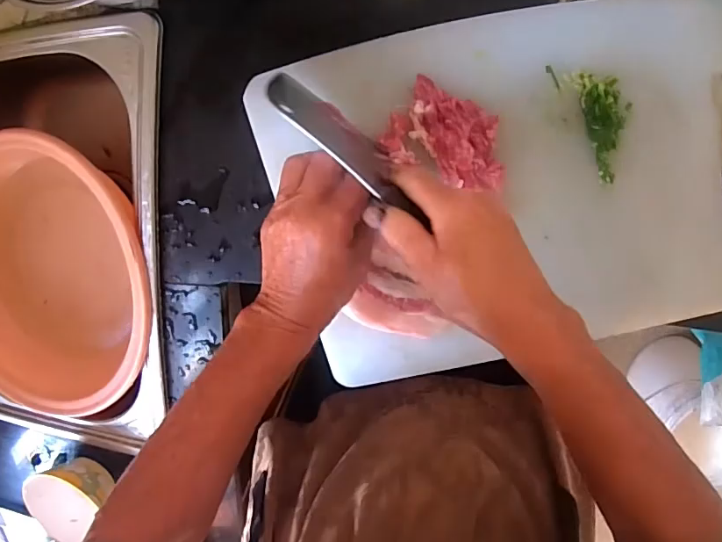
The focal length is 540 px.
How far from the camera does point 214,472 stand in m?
0.332

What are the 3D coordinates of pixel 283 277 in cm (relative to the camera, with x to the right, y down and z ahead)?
(-5.5, 0.5, 38.1)

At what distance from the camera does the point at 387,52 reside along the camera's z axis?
15.88 inches

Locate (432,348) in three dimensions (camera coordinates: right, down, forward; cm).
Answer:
(6.5, 6.9, 48.2)

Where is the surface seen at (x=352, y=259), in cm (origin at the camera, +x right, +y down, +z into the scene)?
(-0.6, -0.8, 38.6)

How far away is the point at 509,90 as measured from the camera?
0.401m

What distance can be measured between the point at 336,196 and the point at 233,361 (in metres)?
0.136

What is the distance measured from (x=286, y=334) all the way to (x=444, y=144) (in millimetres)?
187

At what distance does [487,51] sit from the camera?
395 mm

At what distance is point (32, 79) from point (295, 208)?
47.6 centimetres

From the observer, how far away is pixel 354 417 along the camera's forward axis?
1.679 ft

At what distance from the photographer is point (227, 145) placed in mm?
446

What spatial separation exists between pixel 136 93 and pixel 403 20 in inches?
9.30

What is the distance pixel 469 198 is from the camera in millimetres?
326

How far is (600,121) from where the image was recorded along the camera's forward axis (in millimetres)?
387

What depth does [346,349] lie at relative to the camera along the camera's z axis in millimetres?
488
